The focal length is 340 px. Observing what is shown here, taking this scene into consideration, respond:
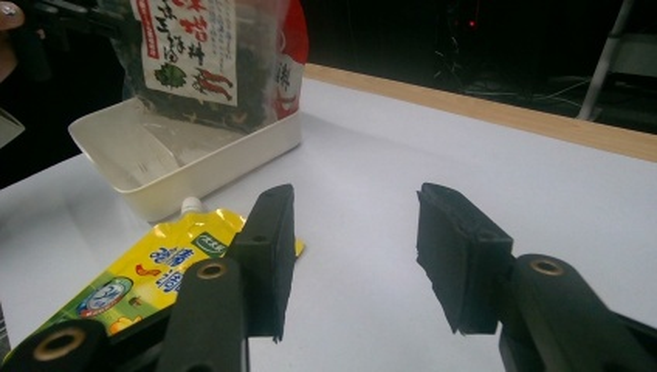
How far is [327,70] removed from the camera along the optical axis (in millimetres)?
694

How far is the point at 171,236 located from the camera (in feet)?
1.067

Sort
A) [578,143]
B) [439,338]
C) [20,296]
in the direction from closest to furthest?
[439,338], [20,296], [578,143]

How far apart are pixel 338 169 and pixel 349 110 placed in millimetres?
145

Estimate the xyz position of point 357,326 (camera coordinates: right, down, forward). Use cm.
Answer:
(2.1, 10.1, 24.3)

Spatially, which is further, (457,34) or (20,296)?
(457,34)

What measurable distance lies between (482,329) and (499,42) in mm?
2065

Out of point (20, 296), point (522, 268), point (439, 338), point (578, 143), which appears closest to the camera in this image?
point (522, 268)

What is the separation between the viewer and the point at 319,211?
34.2 cm

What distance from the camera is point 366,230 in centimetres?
31.3

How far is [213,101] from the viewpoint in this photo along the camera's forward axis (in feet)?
1.194

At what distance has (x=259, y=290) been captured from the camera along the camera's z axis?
0.074 meters

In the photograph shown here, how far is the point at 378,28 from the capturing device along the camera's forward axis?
5.146 ft

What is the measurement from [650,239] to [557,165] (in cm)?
10.5

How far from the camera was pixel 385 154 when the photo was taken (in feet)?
1.320

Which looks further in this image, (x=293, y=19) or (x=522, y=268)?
(x=293, y=19)

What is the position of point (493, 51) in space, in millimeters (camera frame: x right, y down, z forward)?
(908, -734, 1835)

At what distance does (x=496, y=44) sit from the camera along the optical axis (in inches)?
70.57

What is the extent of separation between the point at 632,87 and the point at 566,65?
299mm

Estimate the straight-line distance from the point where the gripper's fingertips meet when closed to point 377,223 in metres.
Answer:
0.210

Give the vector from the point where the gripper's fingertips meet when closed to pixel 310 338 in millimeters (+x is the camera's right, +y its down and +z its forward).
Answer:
(-21, 103, 128)

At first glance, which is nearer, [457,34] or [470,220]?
[470,220]

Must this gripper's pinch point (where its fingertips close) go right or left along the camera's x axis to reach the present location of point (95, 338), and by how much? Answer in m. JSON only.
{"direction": "left", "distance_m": 0.047}

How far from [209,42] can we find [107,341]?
0.322m

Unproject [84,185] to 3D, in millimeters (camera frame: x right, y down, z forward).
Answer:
(-320, -1, 439)

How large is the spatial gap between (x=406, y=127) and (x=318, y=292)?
262 millimetres

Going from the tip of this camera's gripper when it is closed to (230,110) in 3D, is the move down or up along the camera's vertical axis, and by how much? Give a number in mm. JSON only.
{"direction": "up", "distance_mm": 89}
